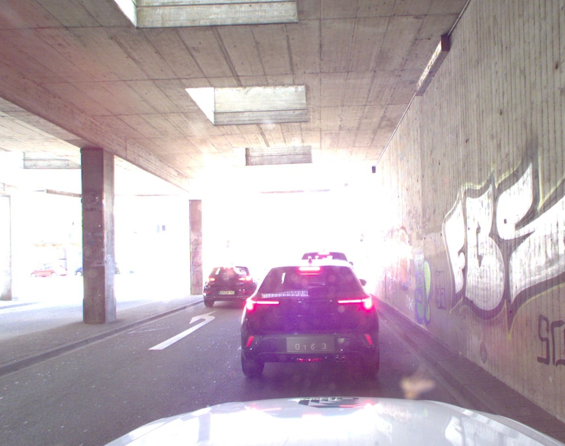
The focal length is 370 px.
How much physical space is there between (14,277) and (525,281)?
63.9ft

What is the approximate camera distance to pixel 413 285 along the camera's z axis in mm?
7804

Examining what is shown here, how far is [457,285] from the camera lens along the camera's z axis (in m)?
5.22

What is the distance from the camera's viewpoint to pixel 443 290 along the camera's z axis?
5.92 metres

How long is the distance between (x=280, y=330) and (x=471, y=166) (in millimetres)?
3330

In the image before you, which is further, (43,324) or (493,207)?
(43,324)

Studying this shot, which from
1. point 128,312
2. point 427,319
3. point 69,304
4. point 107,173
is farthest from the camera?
point 69,304

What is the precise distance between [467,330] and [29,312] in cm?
1382

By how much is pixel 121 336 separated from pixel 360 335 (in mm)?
5559

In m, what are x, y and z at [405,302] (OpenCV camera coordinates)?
(3.08, 1.96, 8.67)

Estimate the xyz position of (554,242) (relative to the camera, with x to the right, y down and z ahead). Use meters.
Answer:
(2.40, 0.17, 2.98)

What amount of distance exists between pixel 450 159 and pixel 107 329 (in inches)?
300

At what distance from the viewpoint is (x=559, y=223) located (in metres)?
2.92

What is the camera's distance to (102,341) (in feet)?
23.9

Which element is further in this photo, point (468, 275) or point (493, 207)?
point (468, 275)

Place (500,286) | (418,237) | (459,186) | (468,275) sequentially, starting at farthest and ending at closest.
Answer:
(418,237)
(459,186)
(468,275)
(500,286)

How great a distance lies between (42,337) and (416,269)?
7573 mm

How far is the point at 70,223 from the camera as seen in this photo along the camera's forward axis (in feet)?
170

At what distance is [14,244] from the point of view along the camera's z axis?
1723 centimetres

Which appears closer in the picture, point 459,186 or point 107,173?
point 459,186

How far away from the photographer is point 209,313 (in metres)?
10.9

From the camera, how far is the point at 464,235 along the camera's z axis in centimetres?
499

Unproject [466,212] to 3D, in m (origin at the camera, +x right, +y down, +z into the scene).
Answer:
(2.61, -0.15, 4.92)
